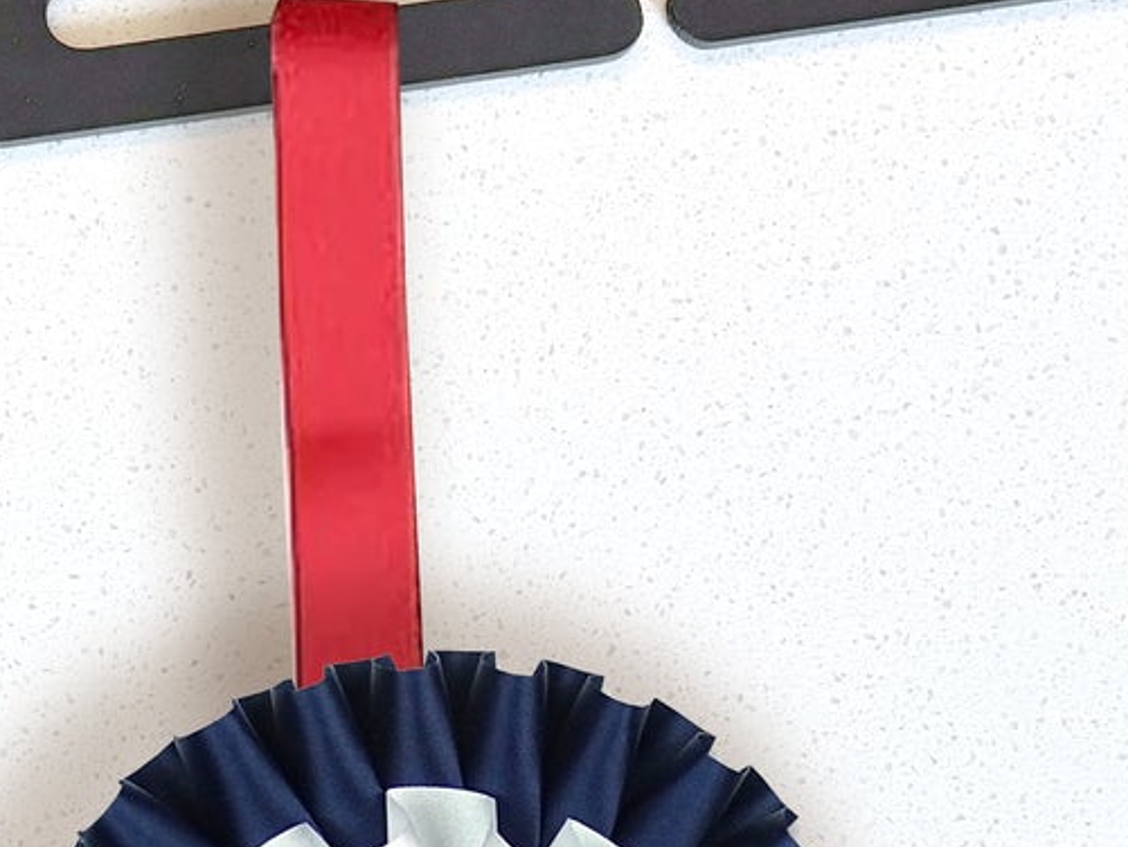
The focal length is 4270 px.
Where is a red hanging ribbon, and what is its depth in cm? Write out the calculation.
Location: (347, 330)
Opposite edges: (327, 5), (354, 656)
Apparent span = sqrt((354 - 327)^2 + (656 - 5)^2) = 652 px
True span ≈ 8.2 cm
Distance = focal length * true span / apparent span = 4270 * 8.2 / 652 = 53.7 cm
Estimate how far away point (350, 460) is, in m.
0.533
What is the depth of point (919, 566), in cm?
54.7
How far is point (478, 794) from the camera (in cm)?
51.5
